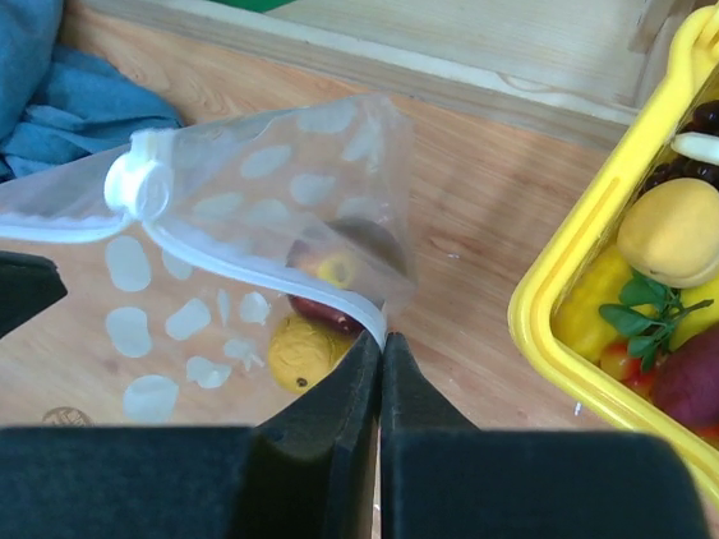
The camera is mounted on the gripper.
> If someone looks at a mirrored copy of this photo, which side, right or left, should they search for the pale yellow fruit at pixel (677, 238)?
left
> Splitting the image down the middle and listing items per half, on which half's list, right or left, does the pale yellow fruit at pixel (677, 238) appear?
right
